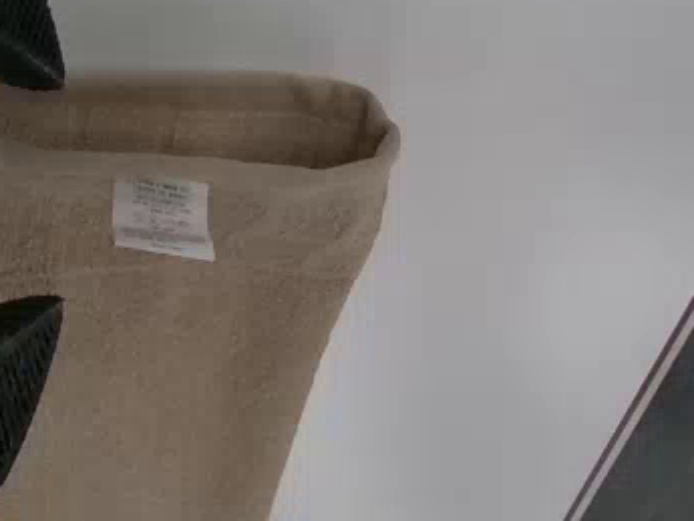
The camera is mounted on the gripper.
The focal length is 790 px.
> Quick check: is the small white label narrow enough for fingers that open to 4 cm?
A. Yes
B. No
A. Yes
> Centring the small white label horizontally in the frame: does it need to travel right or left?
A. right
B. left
A. right
